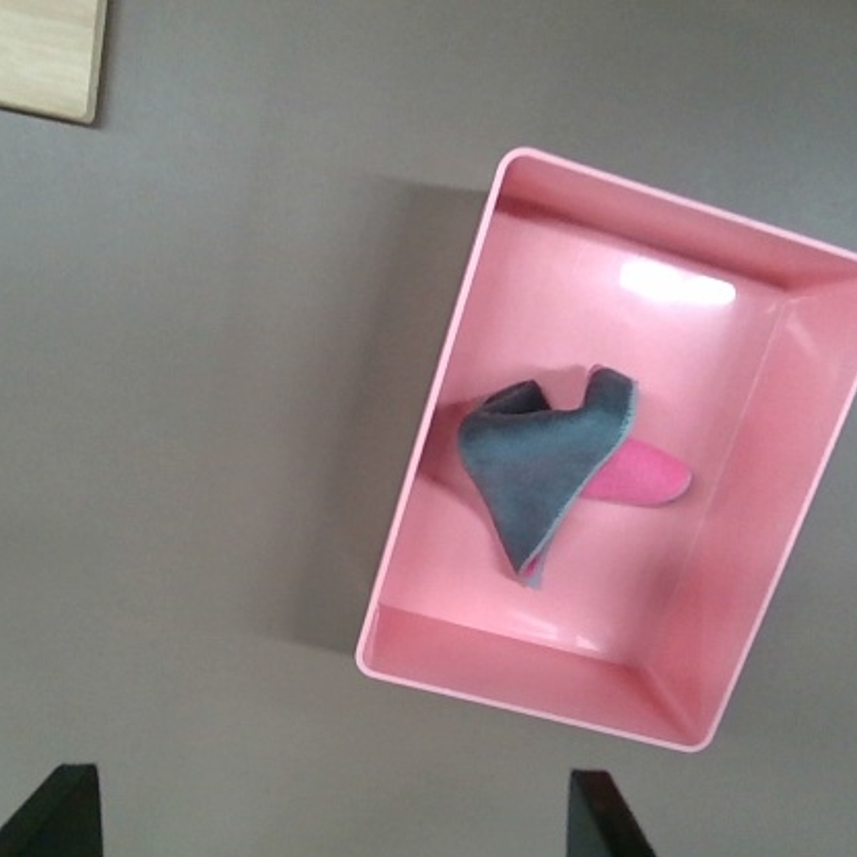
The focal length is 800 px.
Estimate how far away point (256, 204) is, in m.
0.524
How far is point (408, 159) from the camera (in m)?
0.521
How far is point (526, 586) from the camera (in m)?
0.598
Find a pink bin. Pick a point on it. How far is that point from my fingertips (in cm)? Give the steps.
Where the fingertips would meet: pixel (342, 787), depth: about 16.4 cm
Pink bin: pixel (744, 324), depth: about 55.7 cm
Forward = object depth - fingertip depth = 55.7 - 16.4 = 39.3 cm
Right of the fingertips: about 25.7 cm
Down from the fingertips: about -18.2 cm
Distance = sqrt(forward^2 + right^2 + down^2) = sqrt(39.3^2 + 25.7^2 + (-18.2)^2) = 50.4 cm
